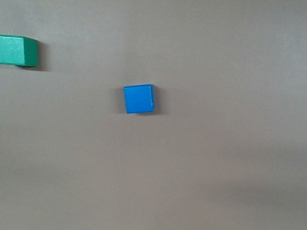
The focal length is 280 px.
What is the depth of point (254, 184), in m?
0.594
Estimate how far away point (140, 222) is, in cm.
62.4
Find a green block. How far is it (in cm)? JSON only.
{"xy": [16, 51], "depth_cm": 48.8}
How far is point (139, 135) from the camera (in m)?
0.574
